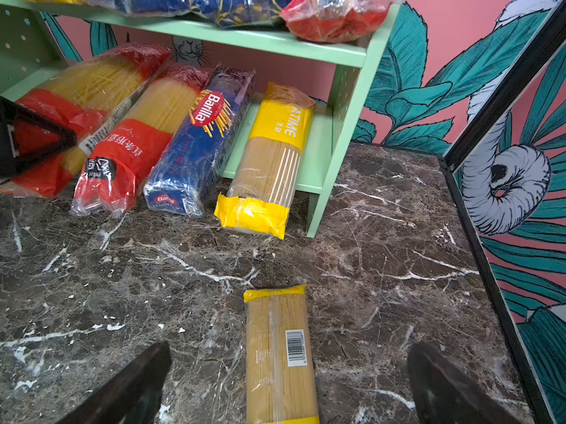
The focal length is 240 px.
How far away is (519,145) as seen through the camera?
0.457 m

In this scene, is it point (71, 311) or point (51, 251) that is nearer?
point (71, 311)

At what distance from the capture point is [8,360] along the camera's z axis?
0.931 feet

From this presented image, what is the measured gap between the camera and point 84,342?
0.987 ft

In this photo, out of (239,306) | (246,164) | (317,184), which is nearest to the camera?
(246,164)

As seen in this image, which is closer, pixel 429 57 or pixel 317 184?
pixel 317 184

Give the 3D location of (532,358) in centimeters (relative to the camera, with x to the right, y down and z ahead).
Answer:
(40.4, 22.2, 36.9)

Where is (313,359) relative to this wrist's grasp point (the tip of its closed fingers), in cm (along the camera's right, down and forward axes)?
(3.9, 13.1, 21.8)

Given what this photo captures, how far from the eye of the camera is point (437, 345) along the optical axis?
1.090 feet

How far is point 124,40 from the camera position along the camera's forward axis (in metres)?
0.534

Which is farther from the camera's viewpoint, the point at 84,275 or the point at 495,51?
the point at 495,51

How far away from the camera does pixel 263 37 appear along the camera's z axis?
0.195 metres

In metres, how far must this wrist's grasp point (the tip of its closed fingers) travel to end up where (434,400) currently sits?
0.051

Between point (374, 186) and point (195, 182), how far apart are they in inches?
15.16

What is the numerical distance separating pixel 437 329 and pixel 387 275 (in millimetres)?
96

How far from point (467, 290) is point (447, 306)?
2.06 inches

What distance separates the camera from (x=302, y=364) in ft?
0.921

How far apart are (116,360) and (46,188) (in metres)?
0.202

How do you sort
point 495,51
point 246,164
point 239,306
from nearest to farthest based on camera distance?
point 246,164 < point 239,306 < point 495,51

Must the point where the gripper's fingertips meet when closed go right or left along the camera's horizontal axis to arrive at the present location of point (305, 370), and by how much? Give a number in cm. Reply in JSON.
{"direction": "right", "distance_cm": 2.6}

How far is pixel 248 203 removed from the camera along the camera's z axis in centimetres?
25.0

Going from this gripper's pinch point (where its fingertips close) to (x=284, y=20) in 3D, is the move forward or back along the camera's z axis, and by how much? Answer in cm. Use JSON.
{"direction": "forward", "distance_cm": 7.8}

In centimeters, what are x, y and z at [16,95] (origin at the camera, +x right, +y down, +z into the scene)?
(-40.0, -16.5, 37.2)

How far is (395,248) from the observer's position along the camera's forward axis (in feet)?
1.380

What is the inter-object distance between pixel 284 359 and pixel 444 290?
0.284 metres

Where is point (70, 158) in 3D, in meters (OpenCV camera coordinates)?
(-0.229, -0.054, 0.263)

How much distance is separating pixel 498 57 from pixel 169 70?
60.6 cm
